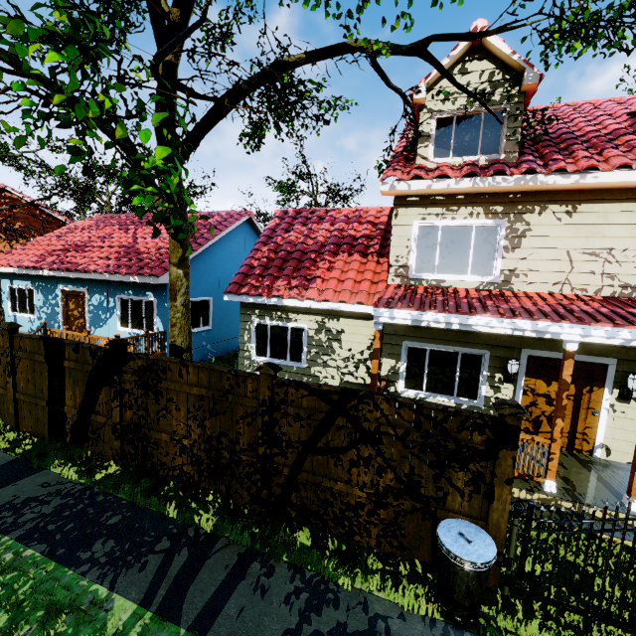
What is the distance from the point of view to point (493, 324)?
18.5 ft

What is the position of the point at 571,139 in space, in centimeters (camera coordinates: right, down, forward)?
(575, -404, 720)

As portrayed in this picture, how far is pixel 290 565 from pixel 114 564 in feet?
7.95

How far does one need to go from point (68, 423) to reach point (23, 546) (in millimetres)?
2791

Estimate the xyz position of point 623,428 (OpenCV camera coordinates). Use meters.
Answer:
(6.51, 2.36, 6.78)

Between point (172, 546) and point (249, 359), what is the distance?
21.2ft

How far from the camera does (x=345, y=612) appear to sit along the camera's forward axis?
3.93 m

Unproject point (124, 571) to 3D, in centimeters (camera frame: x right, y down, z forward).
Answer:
(-261, 343, 430)

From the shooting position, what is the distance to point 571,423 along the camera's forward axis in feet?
23.4

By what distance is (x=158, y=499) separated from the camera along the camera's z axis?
557 centimetres

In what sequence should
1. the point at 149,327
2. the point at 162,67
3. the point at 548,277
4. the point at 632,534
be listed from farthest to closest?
the point at 149,327, the point at 548,277, the point at 162,67, the point at 632,534

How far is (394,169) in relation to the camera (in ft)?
25.0

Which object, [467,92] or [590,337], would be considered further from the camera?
[467,92]

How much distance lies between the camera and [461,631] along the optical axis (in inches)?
149

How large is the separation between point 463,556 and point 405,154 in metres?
8.45

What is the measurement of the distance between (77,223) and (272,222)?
42.2ft

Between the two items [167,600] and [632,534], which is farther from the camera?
[632,534]

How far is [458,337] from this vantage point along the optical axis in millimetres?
7715

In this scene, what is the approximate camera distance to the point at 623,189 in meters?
6.39

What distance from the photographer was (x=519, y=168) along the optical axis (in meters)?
6.64

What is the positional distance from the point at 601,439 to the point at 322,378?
6.83 metres

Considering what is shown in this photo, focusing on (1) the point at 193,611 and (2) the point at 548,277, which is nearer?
(1) the point at 193,611

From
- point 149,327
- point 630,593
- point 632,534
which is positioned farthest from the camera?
point 149,327
